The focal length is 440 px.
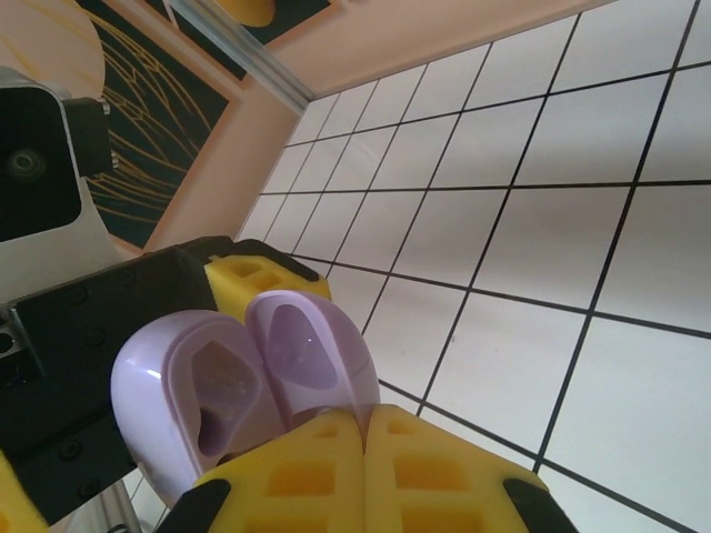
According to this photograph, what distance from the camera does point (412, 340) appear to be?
387mm

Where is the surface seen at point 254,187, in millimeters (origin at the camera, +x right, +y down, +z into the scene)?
(-188, -157, 821)

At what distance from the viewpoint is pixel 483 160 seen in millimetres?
425

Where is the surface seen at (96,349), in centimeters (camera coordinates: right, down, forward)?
(-7.8, 2.3, 13.0)

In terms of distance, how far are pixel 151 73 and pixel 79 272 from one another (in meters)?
0.699

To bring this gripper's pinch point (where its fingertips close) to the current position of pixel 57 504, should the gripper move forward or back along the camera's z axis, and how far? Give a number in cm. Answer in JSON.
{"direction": "forward", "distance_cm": 2.6}

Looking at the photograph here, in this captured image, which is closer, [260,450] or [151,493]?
[260,450]

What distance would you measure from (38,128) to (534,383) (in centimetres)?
29.5

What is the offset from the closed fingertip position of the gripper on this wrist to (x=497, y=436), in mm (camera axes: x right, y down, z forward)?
(94, 78, 202)

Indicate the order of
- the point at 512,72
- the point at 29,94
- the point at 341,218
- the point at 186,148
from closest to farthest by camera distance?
the point at 29,94 → the point at 512,72 → the point at 341,218 → the point at 186,148

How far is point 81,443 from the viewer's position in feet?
0.405

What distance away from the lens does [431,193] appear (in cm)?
45.7

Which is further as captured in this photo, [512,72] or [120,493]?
[120,493]

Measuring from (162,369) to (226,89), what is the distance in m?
0.819

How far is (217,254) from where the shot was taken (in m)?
0.153

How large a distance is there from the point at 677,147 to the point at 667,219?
0.188ft

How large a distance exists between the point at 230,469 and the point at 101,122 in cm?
12.2

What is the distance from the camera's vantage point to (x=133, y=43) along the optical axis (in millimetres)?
694

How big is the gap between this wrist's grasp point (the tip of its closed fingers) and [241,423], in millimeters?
26

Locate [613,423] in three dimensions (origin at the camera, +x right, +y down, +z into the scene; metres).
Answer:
(0.150, 0.088, 0.252)

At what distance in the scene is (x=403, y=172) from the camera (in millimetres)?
508

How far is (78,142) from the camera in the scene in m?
0.134

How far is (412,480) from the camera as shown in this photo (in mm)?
69

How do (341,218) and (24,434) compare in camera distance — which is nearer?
(24,434)

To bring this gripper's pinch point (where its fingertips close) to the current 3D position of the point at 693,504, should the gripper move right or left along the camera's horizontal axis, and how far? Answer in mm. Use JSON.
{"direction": "right", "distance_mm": 164}

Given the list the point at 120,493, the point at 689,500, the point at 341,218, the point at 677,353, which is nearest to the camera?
the point at 689,500

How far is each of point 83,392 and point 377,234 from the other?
1.265ft
